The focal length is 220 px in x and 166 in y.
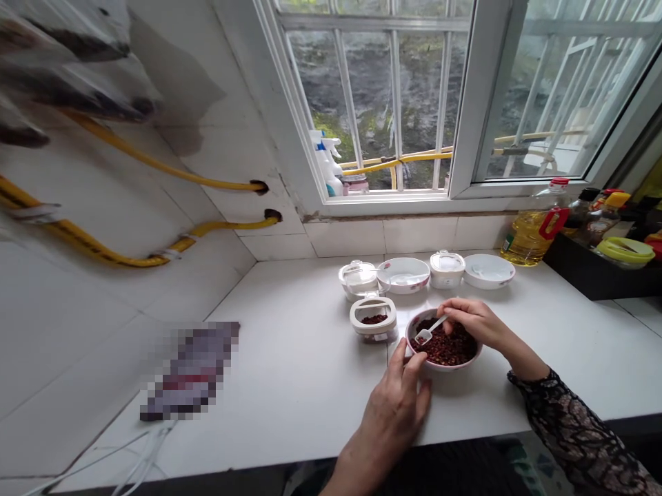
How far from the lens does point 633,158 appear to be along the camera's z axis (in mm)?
307

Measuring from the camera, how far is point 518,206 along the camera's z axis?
0.460 m

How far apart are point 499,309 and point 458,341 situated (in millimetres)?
167

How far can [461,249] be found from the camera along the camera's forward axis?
0.558m

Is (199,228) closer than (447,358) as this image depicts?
No

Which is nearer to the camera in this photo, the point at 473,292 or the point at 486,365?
the point at 486,365

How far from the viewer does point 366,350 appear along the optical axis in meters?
0.370

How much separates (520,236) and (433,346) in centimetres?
40.0

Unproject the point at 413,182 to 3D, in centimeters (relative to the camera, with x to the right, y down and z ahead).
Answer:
(273.4, -303.1, 703.8)

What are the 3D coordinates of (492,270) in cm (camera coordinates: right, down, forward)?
(37.6, 7.3, 43.0)

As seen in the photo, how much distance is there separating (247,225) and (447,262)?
476 mm

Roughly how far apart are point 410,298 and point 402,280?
0.059 m

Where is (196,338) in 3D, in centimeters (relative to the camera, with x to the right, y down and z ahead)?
(-19.5, 18.9, 43.2)

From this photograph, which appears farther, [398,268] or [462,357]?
[398,268]

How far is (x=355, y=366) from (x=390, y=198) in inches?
19.20

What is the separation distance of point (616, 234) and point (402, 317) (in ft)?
1.813

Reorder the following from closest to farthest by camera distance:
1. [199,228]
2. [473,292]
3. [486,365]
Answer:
[486,365] → [473,292] → [199,228]

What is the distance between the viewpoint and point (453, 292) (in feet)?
1.463

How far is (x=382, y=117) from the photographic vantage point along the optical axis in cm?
716.8

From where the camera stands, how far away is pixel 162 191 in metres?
0.520

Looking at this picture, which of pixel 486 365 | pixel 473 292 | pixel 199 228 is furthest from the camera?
pixel 199 228

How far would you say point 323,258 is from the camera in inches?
26.70

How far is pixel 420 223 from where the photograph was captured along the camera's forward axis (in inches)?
20.77
